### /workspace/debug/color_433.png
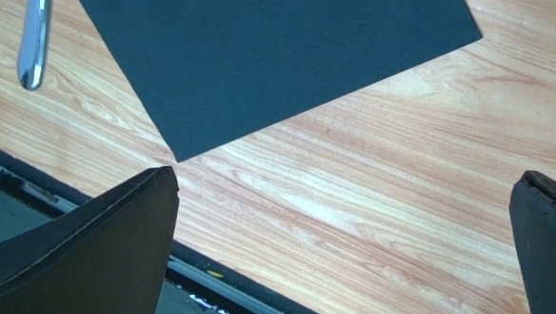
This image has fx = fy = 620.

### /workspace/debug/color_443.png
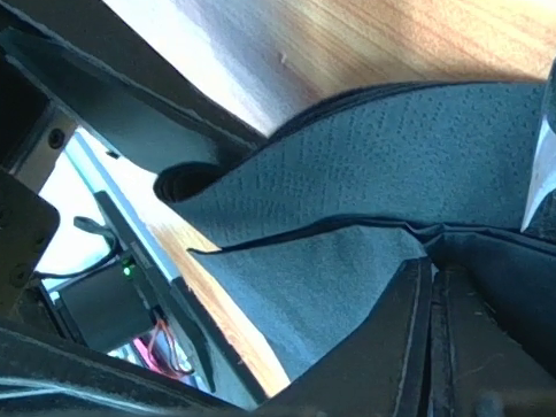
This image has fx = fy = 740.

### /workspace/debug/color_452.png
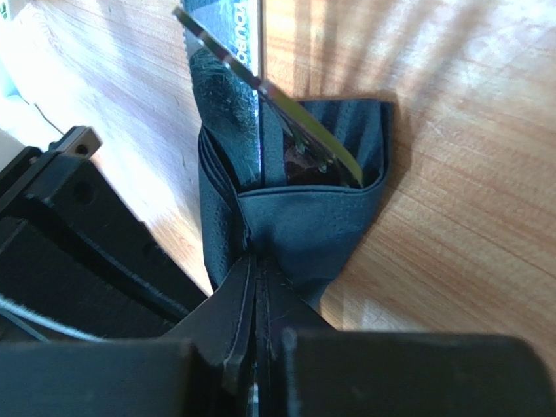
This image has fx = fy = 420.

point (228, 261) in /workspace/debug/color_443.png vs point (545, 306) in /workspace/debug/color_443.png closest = point (545, 306) in /workspace/debug/color_443.png
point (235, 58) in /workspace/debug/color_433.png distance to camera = 0.313 metres
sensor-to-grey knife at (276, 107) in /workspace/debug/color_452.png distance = 0.094 metres
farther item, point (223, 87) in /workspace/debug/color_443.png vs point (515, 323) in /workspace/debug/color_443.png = point (223, 87) in /workspace/debug/color_443.png
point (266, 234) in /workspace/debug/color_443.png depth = 0.185 metres
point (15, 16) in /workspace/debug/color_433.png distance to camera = 0.387 metres
